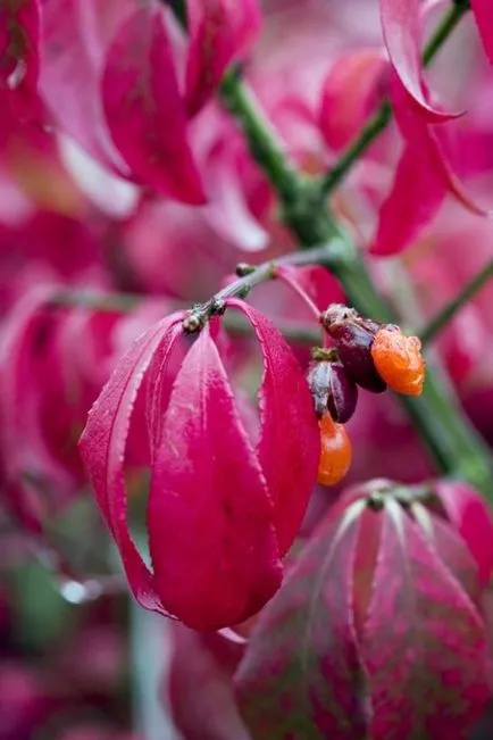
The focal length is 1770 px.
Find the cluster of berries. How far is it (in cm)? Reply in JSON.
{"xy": [358, 370], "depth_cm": 18.1}
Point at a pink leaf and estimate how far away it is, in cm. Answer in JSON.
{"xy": [209, 502], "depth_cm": 16.9}
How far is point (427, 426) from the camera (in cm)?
25.0
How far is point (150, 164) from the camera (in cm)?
21.3
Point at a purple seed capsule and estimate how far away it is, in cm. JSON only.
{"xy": [354, 344], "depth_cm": 18.1}
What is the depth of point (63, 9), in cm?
23.0
